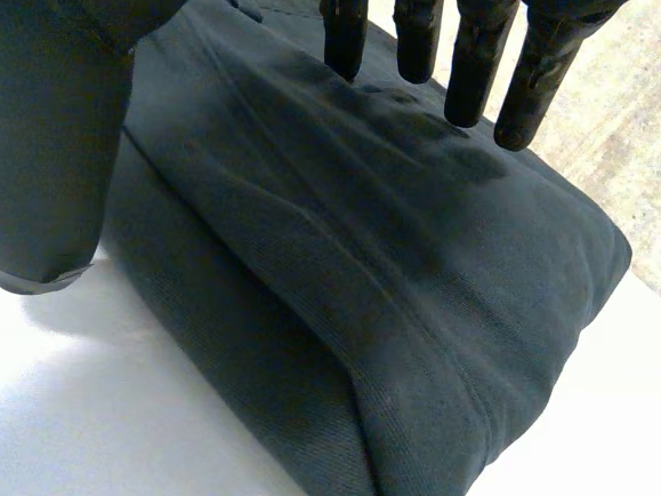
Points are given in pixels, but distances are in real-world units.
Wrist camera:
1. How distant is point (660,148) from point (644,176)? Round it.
4 cm.
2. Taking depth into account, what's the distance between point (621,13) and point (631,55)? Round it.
6 cm.
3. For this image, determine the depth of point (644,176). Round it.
60 cm.
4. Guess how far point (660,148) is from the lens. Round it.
59 cm.
